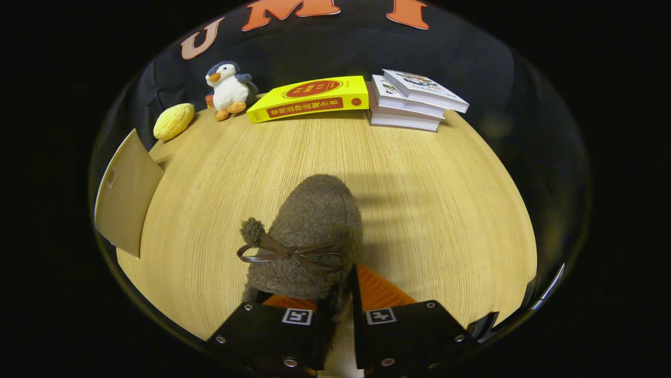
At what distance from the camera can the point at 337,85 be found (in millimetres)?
302

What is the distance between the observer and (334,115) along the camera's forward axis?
13.08 inches

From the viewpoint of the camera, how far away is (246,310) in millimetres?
60

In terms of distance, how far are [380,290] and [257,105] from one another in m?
0.431

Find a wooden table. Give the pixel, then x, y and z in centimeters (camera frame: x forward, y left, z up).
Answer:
(419, 199), at (20.9, -10.3, -0.5)

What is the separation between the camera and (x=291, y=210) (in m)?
0.135

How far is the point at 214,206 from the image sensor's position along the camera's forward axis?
0.209m

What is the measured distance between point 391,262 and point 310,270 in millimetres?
104

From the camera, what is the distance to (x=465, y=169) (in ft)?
0.773

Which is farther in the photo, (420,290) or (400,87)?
(400,87)

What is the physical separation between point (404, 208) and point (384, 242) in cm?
5.7

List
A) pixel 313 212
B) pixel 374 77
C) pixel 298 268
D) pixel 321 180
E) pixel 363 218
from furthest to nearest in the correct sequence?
pixel 374 77 > pixel 363 218 > pixel 321 180 > pixel 313 212 > pixel 298 268

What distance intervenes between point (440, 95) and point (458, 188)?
0.216m

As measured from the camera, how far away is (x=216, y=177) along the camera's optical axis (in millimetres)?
241

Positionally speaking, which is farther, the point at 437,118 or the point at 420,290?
the point at 437,118

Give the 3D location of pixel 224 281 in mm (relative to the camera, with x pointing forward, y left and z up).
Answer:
(147, 141, -118)

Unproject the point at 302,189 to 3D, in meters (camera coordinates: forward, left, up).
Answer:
(0.153, 0.035, 0.007)

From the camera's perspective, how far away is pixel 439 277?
5.86 inches
